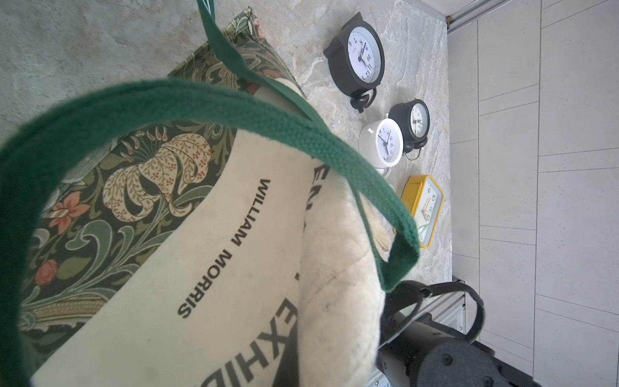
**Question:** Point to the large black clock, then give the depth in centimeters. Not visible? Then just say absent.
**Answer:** [364, 57], 42.1 centimeters

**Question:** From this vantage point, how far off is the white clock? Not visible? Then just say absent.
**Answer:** approx. 46.3 centimeters

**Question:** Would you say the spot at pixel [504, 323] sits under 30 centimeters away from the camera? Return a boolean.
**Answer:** false

